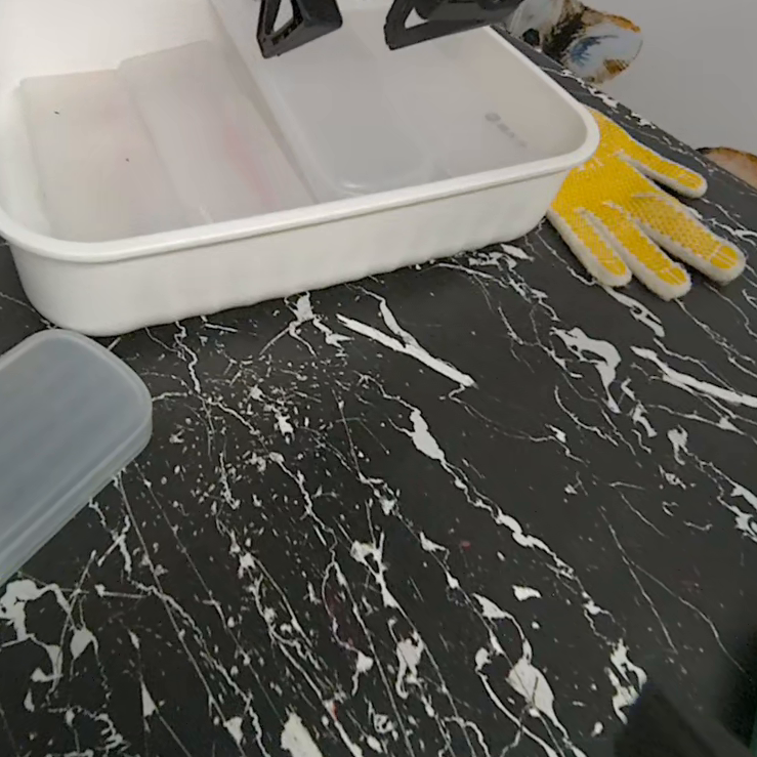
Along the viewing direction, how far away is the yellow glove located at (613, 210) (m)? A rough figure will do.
0.47 m
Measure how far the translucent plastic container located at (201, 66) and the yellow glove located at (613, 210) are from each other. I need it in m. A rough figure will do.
0.30 m
